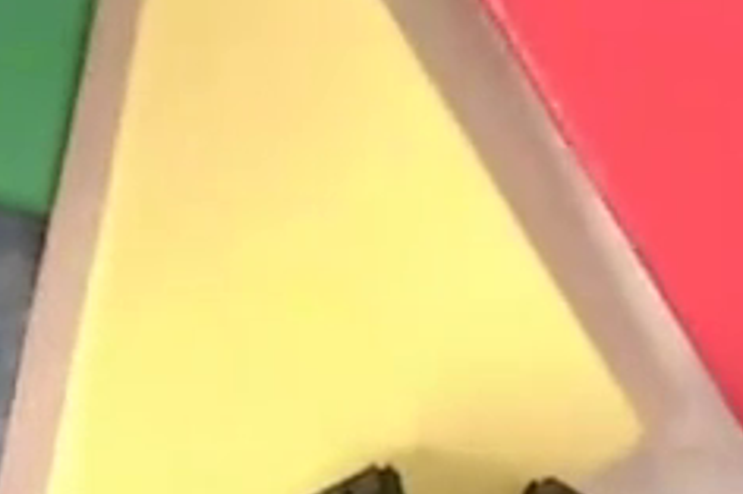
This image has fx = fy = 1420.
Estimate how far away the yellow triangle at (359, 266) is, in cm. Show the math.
Actual size ≈ 4.0 cm
Opposite edges: (105, 216), (568, 308)
Size in pixels = √((568 - 105)² + (308 - 216)²) = 472 px
Depth = focal length · actual size / size in pixels = 1420 · 4.0 / 472 = 12.0 cm
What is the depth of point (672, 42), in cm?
11.9
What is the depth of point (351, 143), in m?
0.12
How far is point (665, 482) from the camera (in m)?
0.13
